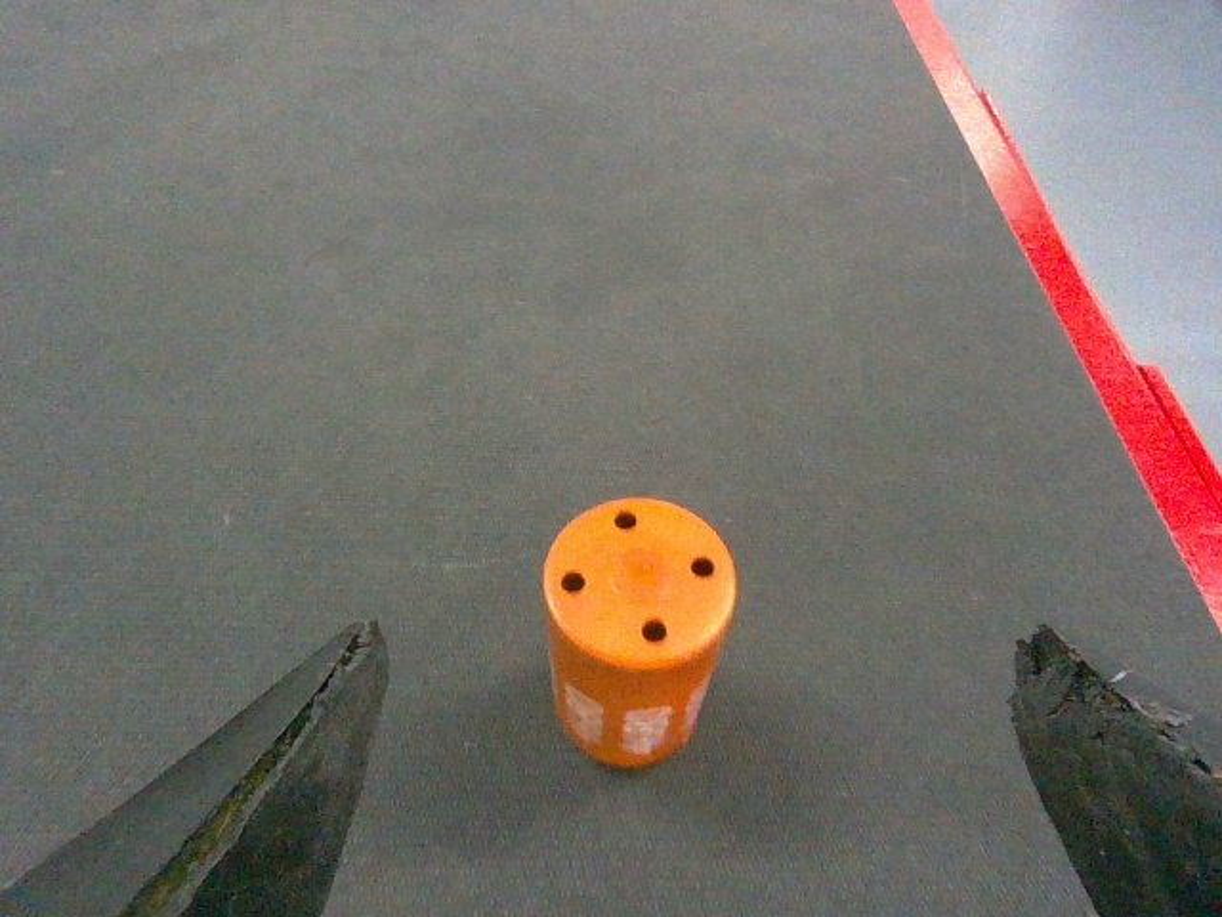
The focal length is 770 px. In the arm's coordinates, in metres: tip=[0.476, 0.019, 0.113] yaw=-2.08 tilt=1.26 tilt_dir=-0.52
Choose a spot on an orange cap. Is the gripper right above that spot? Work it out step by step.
Orange cap: pixel (640, 633)
Where the gripper would land: (638, 904)
Error right in the image ≈ -0.003 m
Error up in the image ≈ 0.037 m
Image right, in the arm's axes = (cos(yaw), sin(yaw)) = (cos(-2.08), sin(-2.08)) = (-0.487, -0.873)
Image up, in the arm's axes = (-sin(yaw), cos(yaw)) = (0.873, -0.487)
Move = error right * image right + error up * image up = -0.003 * (-0.487, -0.873) + 0.037 * (0.873, -0.487) = (0.034, -0.015) m
Goal = tip + move = (0.476, 0.019) + (0.034, -0.015) = (0.510, 0.004) m
Length of the move = sqrt(0.034^2 + (-0.015)^2) = 0.037 m
Lined up (within 0.02 m)? 0.037 >= 0.02, so no
